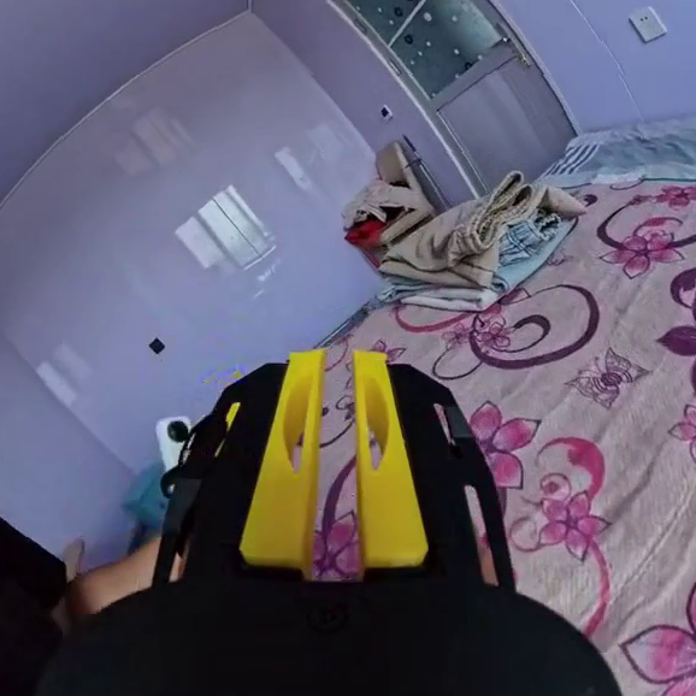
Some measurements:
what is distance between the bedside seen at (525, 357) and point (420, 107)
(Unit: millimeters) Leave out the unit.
1912
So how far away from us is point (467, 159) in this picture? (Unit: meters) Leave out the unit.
1.749
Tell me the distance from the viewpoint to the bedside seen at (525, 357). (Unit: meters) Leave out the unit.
0.441
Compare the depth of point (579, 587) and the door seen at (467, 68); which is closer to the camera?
point (579, 587)
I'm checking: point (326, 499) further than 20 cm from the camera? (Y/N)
Y
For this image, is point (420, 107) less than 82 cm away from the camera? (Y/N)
N
